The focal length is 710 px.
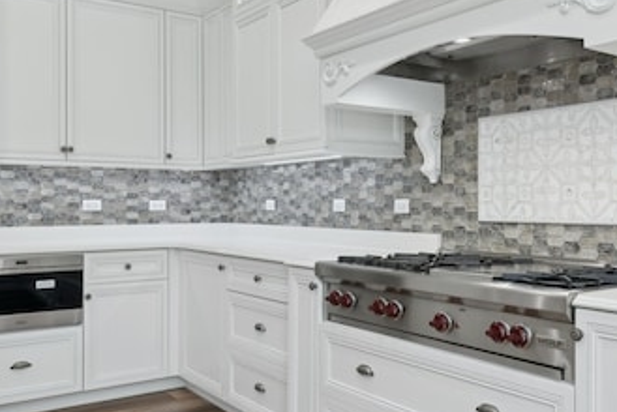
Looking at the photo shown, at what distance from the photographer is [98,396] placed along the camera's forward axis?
13.8 feet

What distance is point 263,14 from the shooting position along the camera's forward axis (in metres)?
3.77

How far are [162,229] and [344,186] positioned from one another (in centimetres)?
162

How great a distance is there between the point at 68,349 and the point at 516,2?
310cm

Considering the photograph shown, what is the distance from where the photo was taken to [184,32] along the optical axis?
15.4 feet

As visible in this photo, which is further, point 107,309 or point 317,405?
point 107,309

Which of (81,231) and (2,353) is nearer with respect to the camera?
(2,353)

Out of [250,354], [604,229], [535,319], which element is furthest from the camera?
[250,354]

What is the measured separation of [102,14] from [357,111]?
198 centimetres

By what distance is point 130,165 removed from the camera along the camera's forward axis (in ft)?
14.8

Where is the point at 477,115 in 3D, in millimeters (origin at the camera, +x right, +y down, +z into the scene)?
(735, -394, 3008)

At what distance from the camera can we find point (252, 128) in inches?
155

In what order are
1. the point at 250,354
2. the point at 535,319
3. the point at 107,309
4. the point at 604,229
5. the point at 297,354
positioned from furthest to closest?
the point at 107,309
the point at 250,354
the point at 297,354
the point at 604,229
the point at 535,319

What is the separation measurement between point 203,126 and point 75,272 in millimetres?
1280

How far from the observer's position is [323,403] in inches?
110

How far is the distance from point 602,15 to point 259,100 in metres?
2.28

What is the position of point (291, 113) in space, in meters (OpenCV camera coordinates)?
(-0.08, -0.47, 3.58)

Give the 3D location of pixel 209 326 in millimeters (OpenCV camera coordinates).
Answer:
(-541, 669, 3963)

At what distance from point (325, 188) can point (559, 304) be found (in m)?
2.32

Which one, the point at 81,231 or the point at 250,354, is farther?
the point at 81,231

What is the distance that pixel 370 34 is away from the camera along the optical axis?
268 centimetres

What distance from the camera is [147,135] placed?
4586mm

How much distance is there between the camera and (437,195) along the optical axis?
127 inches
